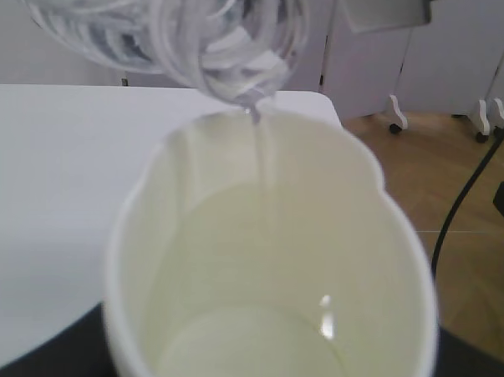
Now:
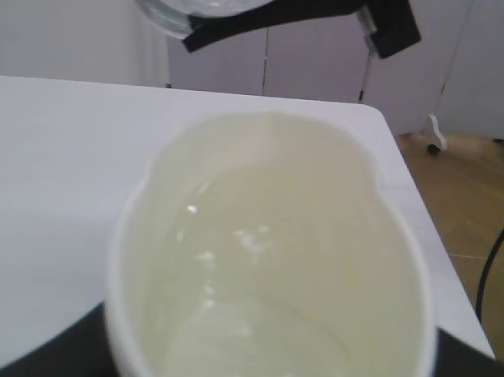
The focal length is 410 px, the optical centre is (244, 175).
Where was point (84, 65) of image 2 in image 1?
[28, 66]
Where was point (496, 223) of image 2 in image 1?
[457, 196]
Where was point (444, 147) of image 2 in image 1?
[405, 126]
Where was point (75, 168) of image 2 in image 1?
[4, 180]
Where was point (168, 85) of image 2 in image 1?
[125, 82]
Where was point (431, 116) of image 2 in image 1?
[392, 96]
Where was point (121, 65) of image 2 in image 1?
[70, 63]
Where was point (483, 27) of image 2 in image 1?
[435, 6]
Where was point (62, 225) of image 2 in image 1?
out of view
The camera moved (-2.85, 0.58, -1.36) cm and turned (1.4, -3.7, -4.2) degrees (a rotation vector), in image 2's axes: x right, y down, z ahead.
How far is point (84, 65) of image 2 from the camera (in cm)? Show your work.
Match in image 1: (28, 66)
Lens distortion: small
With the camera's turn undone = (28, 66) rotated by (-1.4, 3.7, 4.2) degrees = (70, 66)
Shift in x = 70 - 84 = -14 px
Pixels from centre = 70 - 244 = -174 px
Depth = (focal length * move right - pixels from centre * move ahead) / shift = (410 * (-2.85) - (-174) * (-1.36)) / (-14) = (-1168.5 - 236.64) / (-14) = -1405.14 / (-14) = 100.4 cm
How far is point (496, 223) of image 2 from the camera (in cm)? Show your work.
Match in image 1: (457, 196)
Lens distortion: small
With the camera's turn undone = (457, 196) rotated by (-1.4, 3.7, 4.2) degrees = (490, 224)
Shift in x = 490 - 496 = -6 px, too small to triangulate
Estimated depth ≈ 150.0 cm
